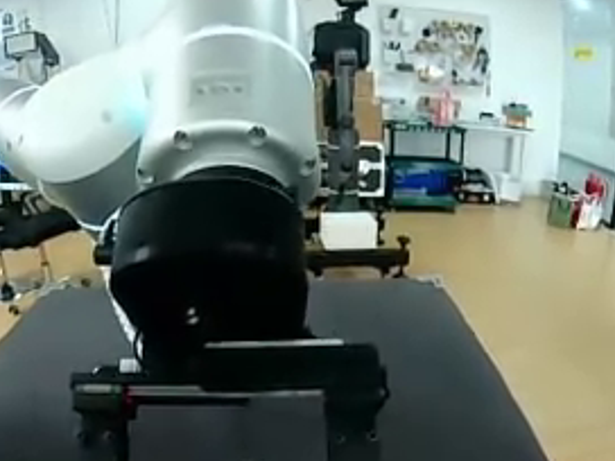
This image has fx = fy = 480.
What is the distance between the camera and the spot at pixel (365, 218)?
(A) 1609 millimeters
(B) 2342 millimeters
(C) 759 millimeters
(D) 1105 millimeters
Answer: B
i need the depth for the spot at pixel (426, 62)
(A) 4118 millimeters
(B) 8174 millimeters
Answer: A
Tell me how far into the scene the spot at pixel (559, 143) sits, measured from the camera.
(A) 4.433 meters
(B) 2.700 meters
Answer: A
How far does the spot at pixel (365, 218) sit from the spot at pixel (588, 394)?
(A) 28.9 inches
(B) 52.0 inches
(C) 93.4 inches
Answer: B
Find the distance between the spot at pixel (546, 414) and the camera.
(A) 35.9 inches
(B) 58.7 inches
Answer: B
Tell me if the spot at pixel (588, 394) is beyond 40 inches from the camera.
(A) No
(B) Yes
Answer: B
